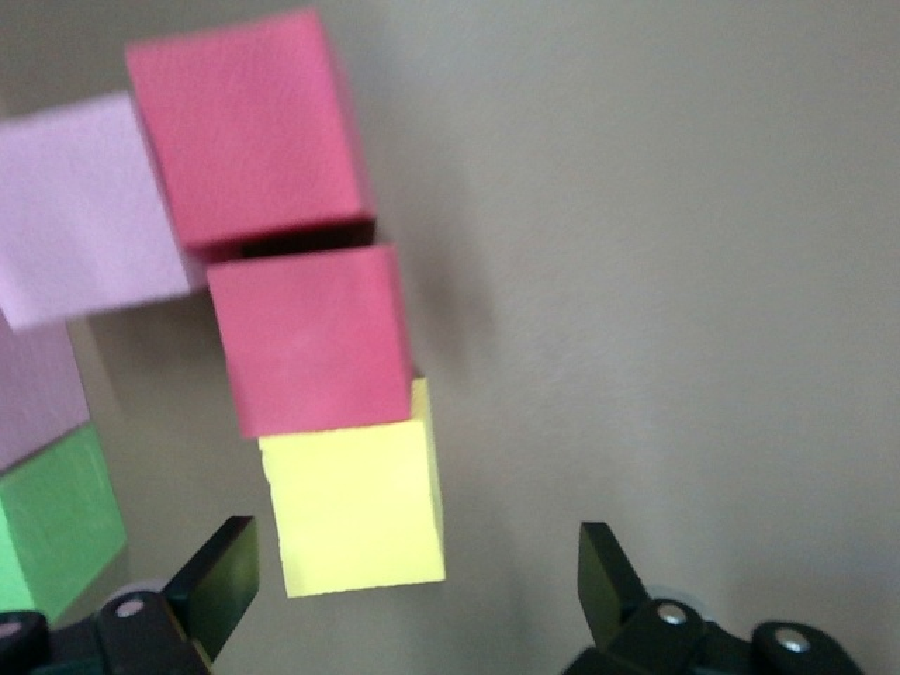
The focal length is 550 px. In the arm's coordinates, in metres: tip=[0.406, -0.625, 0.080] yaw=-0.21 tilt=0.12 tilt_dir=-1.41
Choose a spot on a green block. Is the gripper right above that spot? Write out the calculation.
Green block: at (56, 513)
Going straight down, the gripper lands at: (421, 504)
Gap right in the picture ≈ -0.145 m
Gap up in the picture ≈ -0.012 m
Picture right, in the arm's axes = (cos(yaw), sin(yaw)) = (cos(-0.21), sin(-0.21)) = (0.978, -0.208)
Picture up, in the arm's axes = (-sin(yaw), cos(yaw)) = (0.208, 0.978)
Move = gap right × picture right + gap up × picture up = -0.145 × (0.978, -0.208) + (-0.012) × (0.208, 0.978) = (-0.144, 0.018) m
Target = tip + move = (0.406, -0.625) + (-0.144, 0.018) = (0.262, -0.607) m
Length of the move = √((-0.144)² + 0.018²) = 0.145 m
Lined up (within 0.02 m)? 0.145 ≥ 0.02, so no
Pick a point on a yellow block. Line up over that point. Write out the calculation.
Yellow block: at (355, 498)
Going straight down, the gripper lands at: (421, 504)
Gap right in the picture ≈ -0.023 m
Gap up in the picture ≈ 0.003 m
Picture right, in the arm's axes = (cos(yaw), sin(yaw)) = (cos(-0.21), sin(-0.21)) = (0.978, -0.208)
Picture up, in the arm's axes = (-sin(yaw), cos(yaw)) = (0.208, 0.978)
Move = gap right × picture right + gap up × picture up = -0.023 × (0.978, -0.208) + 0.003 × (0.208, 0.978) = (-0.022, 0.008) m
Target = tip + move = (0.406, -0.625) + (-0.022, 0.008) = (0.384, -0.617) m
Length of the move = √((-0.022)² + 0.008²) = 0.023 m
Lined up before moving (within 0.02 m)? 0.023 ≥ 0.02, so no
